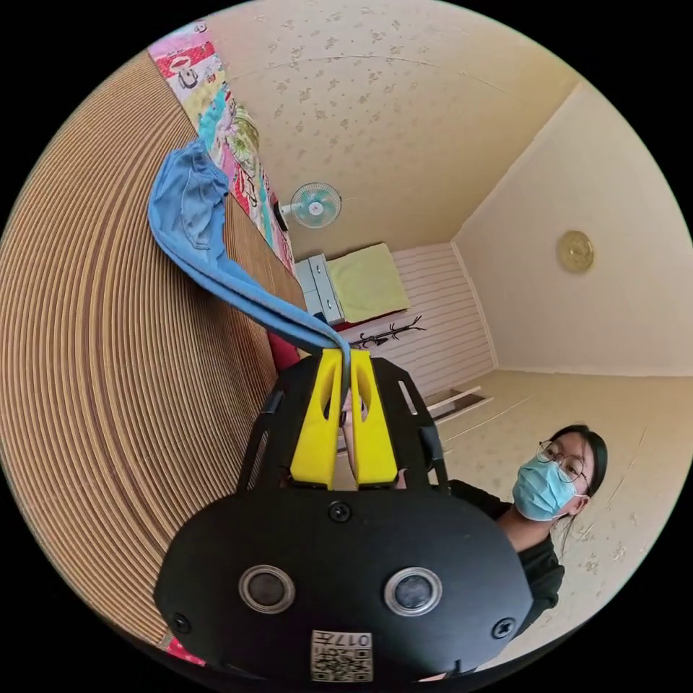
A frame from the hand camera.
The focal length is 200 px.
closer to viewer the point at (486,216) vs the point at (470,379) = point at (486,216)
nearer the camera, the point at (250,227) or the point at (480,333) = point at (250,227)
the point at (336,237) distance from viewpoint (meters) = 2.39
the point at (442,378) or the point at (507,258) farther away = point at (442,378)
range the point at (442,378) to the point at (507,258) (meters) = 2.18
